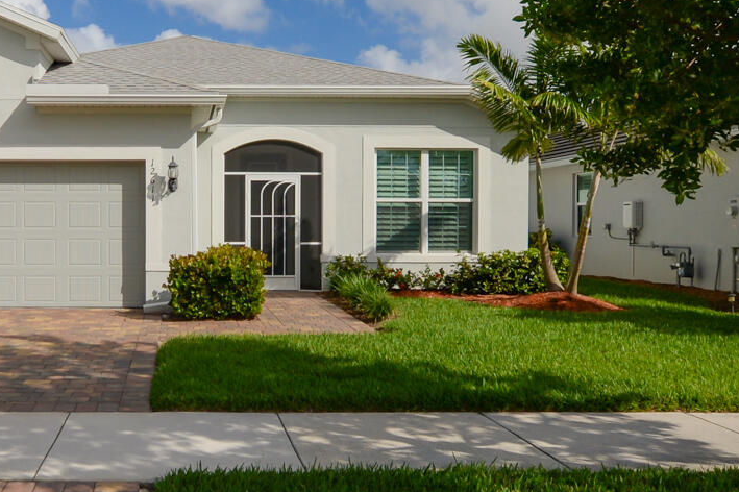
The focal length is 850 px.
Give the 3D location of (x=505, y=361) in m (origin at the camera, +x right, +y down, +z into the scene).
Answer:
(1.33, 1.21, 9.48)

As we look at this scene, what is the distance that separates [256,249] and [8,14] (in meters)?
6.45

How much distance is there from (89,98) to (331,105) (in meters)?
5.43

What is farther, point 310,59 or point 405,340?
point 310,59

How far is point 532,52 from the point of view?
6.15 m

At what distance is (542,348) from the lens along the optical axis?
1037cm

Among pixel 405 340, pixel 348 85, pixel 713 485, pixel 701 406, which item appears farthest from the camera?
pixel 348 85

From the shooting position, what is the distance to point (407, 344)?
10210 mm

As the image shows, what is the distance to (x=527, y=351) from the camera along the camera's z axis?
10.1 meters

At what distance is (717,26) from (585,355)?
5.76 metres

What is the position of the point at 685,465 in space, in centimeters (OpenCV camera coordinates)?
(204, 148, 635)

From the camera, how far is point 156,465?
5.51 metres

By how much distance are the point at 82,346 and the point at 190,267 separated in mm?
2795

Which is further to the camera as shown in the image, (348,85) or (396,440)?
(348,85)

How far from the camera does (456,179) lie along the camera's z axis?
1762 centimetres

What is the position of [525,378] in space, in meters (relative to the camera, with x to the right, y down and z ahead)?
(1.41, 1.28, 8.69)

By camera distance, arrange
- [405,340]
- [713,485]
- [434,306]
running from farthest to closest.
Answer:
[434,306], [405,340], [713,485]

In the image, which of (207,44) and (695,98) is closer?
(695,98)

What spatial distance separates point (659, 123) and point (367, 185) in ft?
39.0

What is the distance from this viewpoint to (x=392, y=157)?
56.9ft

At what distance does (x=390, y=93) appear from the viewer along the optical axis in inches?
661

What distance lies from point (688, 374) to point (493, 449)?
142 inches

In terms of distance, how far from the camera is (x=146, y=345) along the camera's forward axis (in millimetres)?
10116
